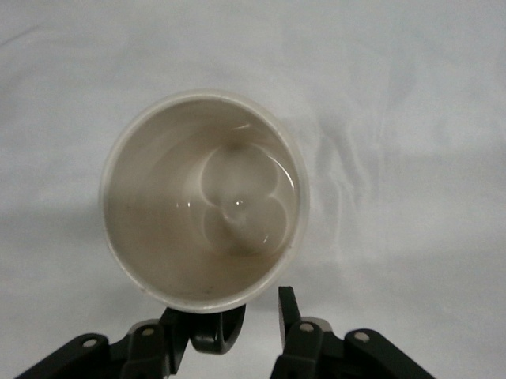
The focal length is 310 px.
### By how much should the gripper move forward to bring its tips level with the cloth at pixel <387, 90>?
a) 4.8 cm
b) 2.3 cm
a

### How far does the cloth at pixel <387, 90> sit to either side of the jaws?
a) 9.8 cm left
b) 9.8 cm right
b

### wrist cam: the cloth at pixel <387, 90> above or below the jaws' center line, how far
a) 12.1 cm down
b) 12.1 cm up
b

